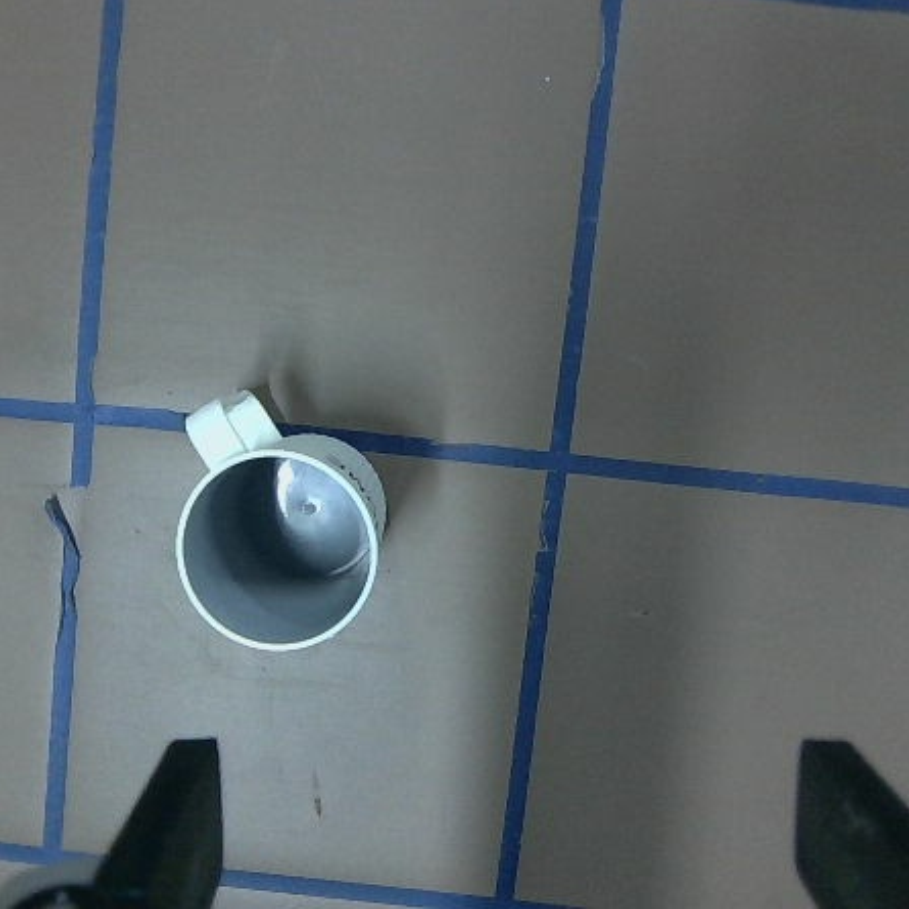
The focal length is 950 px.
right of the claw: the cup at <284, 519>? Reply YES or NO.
NO
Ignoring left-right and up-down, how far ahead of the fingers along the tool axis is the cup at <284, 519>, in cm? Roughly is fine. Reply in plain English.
That'd be 32 centimetres.
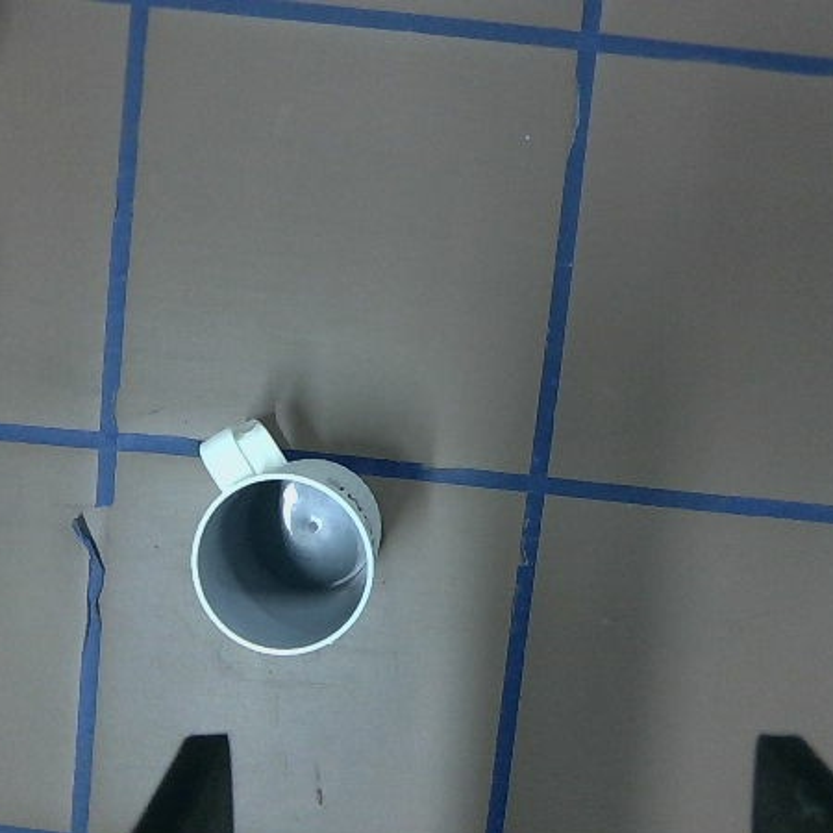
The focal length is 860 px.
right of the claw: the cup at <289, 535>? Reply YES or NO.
NO
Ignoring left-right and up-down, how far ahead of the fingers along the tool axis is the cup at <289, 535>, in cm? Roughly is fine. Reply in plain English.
That'd be 32 centimetres.
